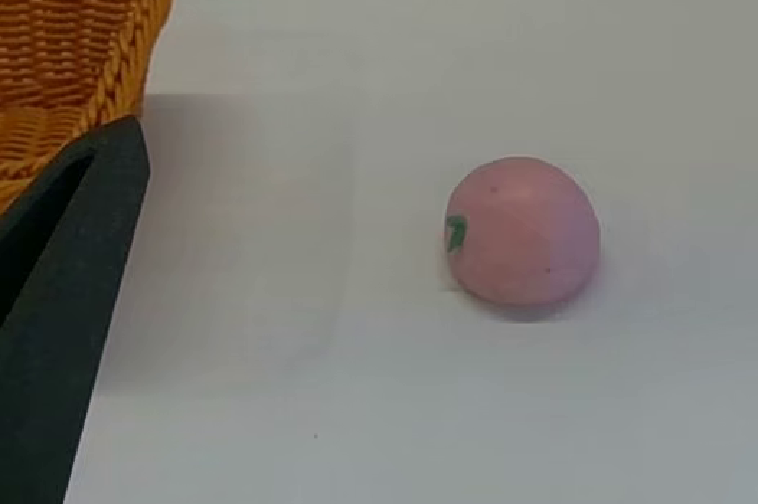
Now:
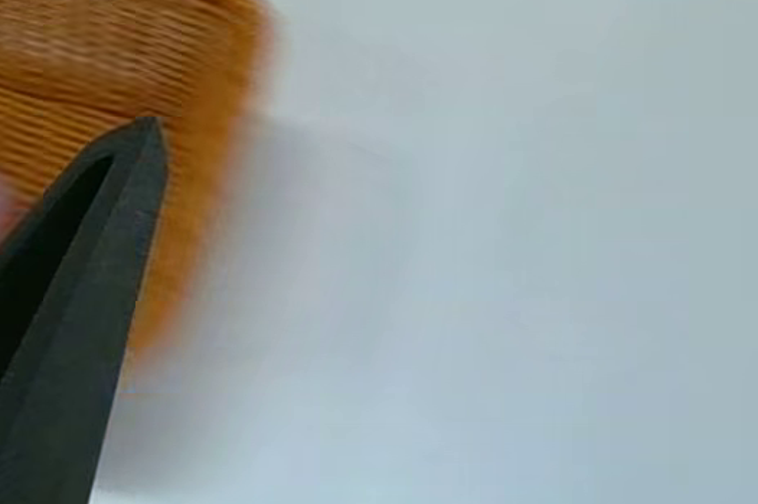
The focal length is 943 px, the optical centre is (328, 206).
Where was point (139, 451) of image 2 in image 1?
hidden
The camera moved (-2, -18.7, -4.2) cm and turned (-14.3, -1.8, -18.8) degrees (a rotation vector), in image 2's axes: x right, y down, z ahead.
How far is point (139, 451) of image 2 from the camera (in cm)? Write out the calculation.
In image 1: hidden, so can't triangulate
Depth by eye ≈ 44.4 cm
